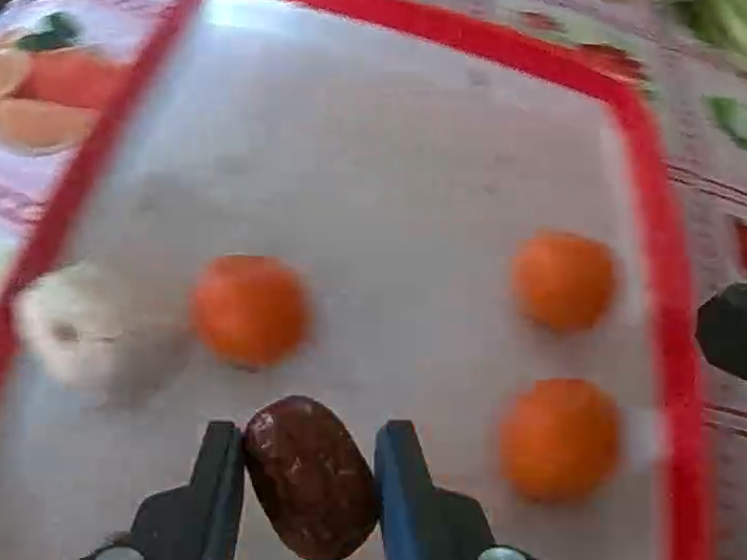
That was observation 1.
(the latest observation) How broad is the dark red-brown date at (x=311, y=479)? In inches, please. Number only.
0.8

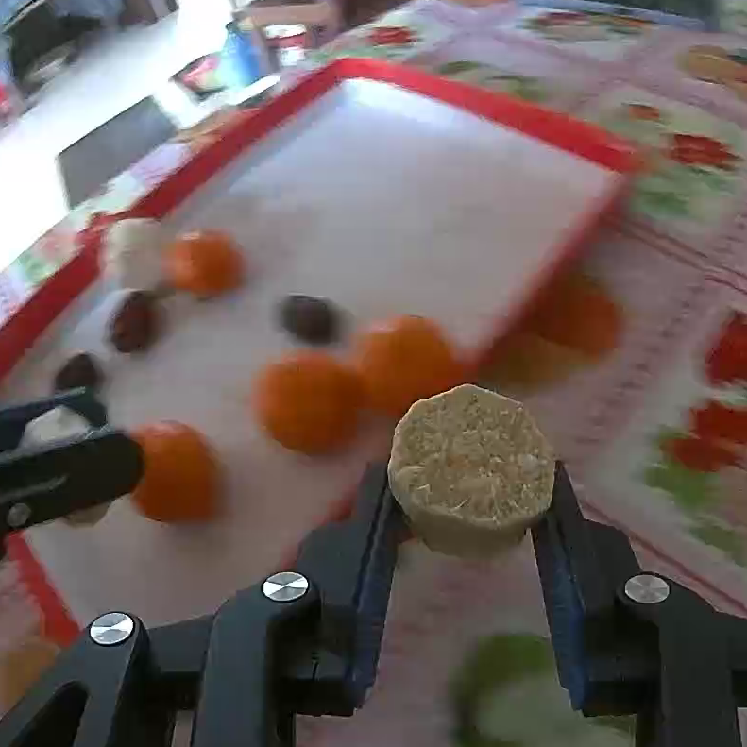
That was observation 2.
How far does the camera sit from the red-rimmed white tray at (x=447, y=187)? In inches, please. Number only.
11.1

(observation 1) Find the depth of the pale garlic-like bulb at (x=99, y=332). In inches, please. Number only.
6.1

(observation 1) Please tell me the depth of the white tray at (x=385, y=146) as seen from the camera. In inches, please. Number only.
9.7

